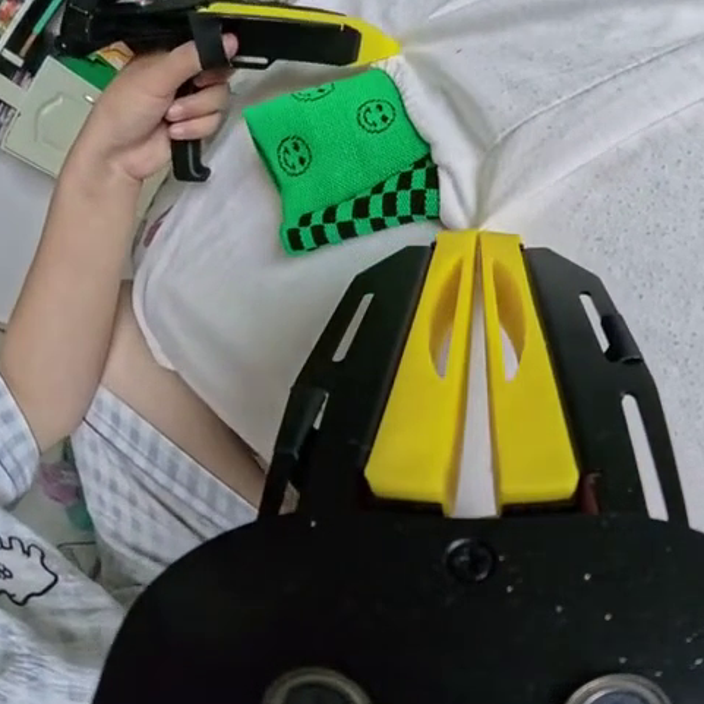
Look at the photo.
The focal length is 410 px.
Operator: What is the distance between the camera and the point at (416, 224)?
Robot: Estimated at 230 mm.
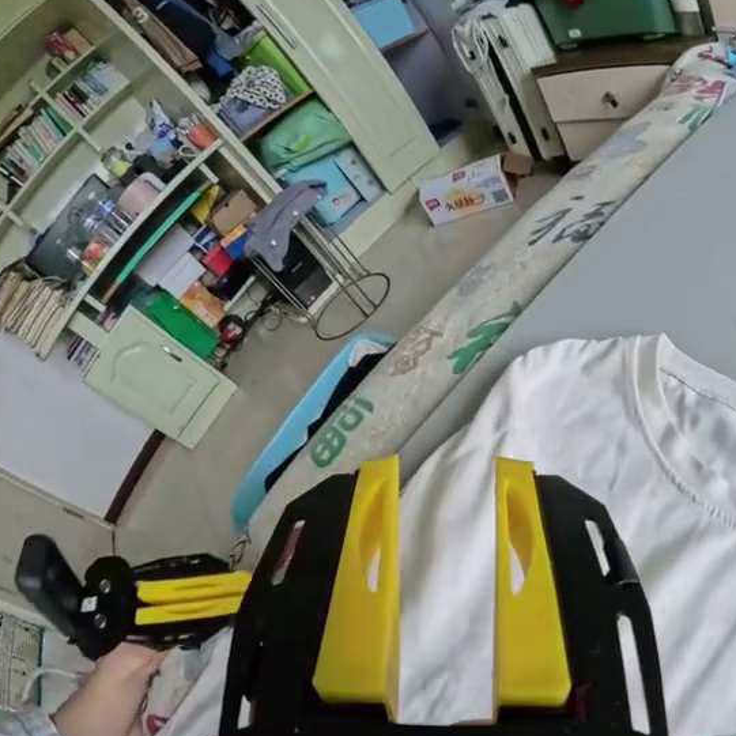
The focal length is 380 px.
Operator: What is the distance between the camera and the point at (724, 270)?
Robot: Estimated at 284 mm.
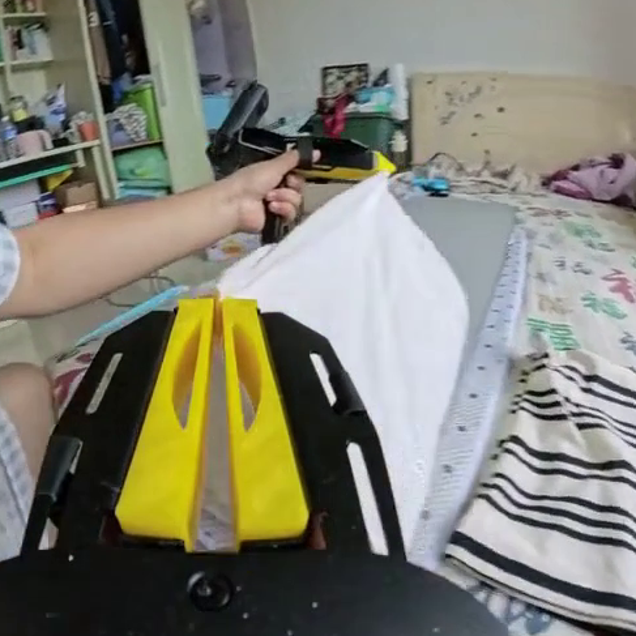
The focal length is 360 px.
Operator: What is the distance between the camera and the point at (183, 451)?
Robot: Estimated at 68 mm.
